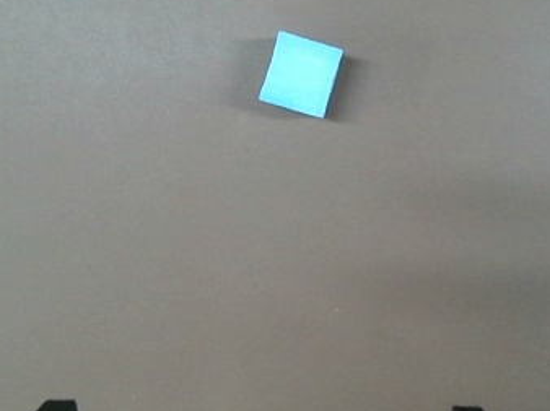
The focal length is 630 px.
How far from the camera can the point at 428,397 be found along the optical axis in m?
0.639

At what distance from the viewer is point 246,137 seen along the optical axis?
61.1 centimetres

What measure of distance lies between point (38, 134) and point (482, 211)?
0.440 m

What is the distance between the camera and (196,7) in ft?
1.954

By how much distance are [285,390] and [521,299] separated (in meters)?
0.256

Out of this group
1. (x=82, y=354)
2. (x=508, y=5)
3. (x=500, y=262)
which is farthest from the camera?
(x=82, y=354)

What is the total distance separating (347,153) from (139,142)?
202 millimetres

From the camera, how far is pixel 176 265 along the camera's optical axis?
2.083 feet

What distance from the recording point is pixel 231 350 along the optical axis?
64.5cm

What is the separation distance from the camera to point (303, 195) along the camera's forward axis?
24.26 inches

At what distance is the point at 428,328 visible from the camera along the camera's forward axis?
629 mm

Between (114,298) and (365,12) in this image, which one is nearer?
(365,12)

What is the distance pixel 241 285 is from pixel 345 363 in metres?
0.133

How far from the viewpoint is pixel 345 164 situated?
60.9 cm

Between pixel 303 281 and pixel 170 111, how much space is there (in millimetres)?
212

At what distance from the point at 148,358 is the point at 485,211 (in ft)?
1.212

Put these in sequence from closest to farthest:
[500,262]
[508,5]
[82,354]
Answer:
[508,5] < [500,262] < [82,354]

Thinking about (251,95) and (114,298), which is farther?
(114,298)

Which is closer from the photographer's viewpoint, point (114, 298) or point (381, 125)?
point (381, 125)

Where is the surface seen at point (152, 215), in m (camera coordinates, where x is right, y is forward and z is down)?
(-0.121, 0.629, 0.009)

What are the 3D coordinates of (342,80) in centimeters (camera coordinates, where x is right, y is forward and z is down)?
(6.5, 59.7, -11.9)

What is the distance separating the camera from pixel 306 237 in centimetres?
62.2

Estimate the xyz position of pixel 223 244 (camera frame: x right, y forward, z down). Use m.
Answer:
(-0.050, 0.629, 0.038)
